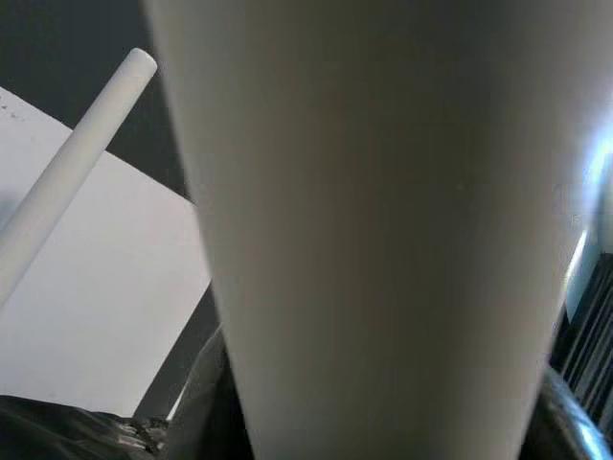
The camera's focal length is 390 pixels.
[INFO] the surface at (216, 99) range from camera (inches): 2.0
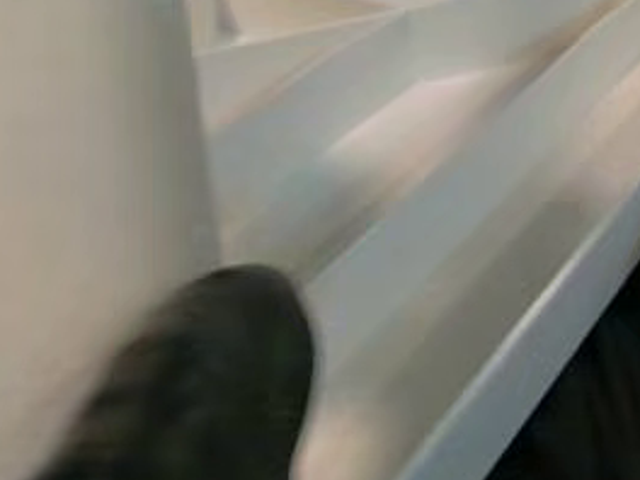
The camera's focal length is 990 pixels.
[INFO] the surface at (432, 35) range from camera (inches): 14.4
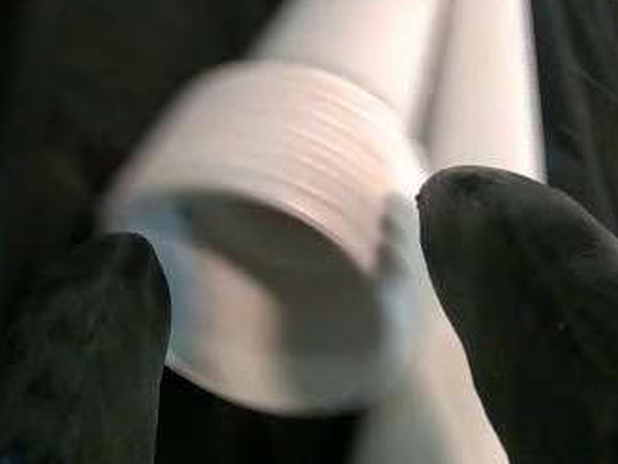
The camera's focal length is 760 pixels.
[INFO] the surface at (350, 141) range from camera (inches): 4.6
